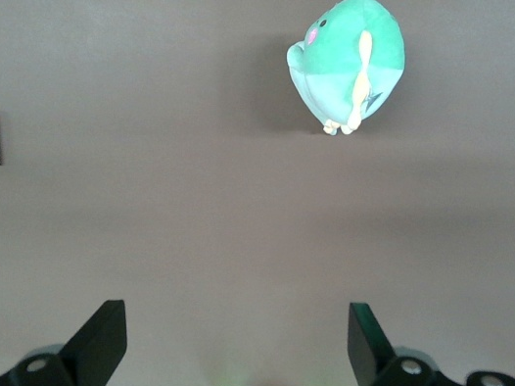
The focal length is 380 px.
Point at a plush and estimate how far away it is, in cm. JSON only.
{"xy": [347, 65], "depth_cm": 36.0}
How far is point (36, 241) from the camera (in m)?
0.61
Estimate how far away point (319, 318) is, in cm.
64.0
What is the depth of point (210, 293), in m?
0.63
